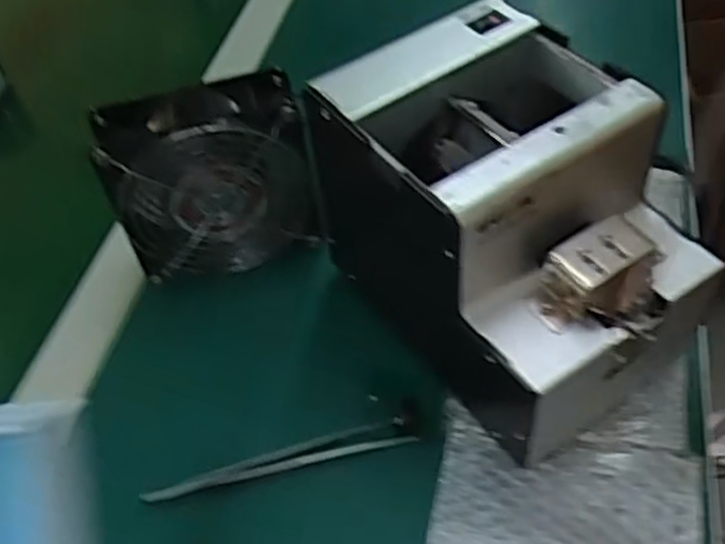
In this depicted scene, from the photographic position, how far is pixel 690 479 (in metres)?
0.390

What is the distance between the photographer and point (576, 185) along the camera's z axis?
35.6 centimetres

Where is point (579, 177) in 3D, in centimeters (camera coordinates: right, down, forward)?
(10.0, -4.4, 35.3)

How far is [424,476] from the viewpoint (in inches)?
15.90

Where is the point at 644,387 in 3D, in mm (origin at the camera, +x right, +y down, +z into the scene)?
(156, 64, 424)

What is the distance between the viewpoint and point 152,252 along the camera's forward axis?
0.486 meters

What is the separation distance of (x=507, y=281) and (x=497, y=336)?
38 millimetres

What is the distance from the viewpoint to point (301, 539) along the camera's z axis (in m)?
0.390

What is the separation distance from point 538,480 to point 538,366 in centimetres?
7.9

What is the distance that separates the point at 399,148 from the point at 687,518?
238 mm

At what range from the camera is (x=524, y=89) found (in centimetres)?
41.5

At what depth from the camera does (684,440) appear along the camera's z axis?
409mm

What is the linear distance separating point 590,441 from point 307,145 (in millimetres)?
227

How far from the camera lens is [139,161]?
0.453 m

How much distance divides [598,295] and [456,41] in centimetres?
15.4

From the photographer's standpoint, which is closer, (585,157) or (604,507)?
(585,157)

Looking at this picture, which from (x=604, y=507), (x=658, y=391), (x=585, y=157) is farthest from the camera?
(x=658, y=391)

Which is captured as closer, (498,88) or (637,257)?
(637,257)

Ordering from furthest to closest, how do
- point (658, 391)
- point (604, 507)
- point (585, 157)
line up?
point (658, 391), point (604, 507), point (585, 157)

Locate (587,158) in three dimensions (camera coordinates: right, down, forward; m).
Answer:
(0.103, -0.052, 0.350)

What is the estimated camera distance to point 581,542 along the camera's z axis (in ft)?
1.199

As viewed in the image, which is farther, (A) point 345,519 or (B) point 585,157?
(A) point 345,519

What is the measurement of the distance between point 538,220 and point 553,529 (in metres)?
0.150
